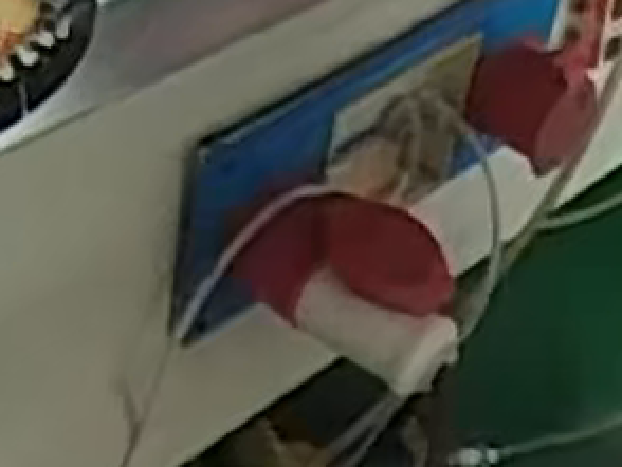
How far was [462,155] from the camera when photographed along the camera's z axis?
3.762ft

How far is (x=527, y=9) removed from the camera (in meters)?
1.13

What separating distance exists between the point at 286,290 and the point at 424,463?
0.43 metres

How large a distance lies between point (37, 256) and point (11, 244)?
0.066 feet

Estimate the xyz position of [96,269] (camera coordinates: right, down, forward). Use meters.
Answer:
(-0.125, 0.021, 0.952)

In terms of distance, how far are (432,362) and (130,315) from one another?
18.5 centimetres

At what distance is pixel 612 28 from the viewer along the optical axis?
48.38 inches

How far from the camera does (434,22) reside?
105.6 cm

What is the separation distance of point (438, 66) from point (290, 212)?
190 millimetres

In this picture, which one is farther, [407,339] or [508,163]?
[508,163]

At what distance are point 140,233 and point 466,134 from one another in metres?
0.29

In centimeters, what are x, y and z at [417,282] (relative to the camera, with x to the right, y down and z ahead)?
(6.0, 2.7, 93.2)

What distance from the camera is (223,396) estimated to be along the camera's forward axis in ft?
3.44

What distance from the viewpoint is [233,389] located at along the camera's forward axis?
1.05 m

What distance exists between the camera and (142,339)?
1005 millimetres

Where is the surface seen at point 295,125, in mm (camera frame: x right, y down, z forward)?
(-9, -64, 972)

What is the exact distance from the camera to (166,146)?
2.925 feet

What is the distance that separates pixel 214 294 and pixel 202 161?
0.353 ft

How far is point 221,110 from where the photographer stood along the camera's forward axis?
91.2 centimetres

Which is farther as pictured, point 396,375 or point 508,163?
point 508,163

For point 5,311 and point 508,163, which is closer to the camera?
point 5,311
